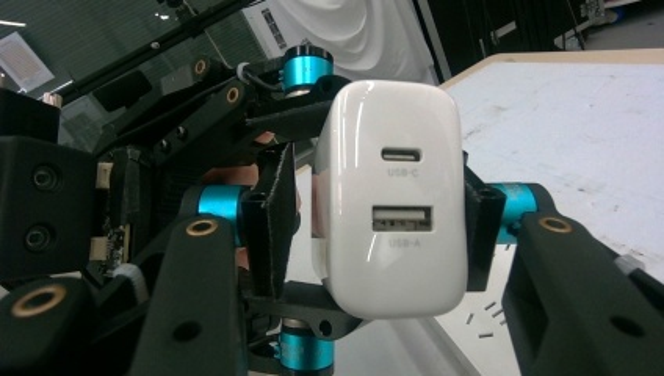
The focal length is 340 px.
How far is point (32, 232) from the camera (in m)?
0.11
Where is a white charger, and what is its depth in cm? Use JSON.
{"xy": [392, 118], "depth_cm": 7.4}
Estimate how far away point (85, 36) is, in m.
1.81
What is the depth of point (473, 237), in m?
0.07
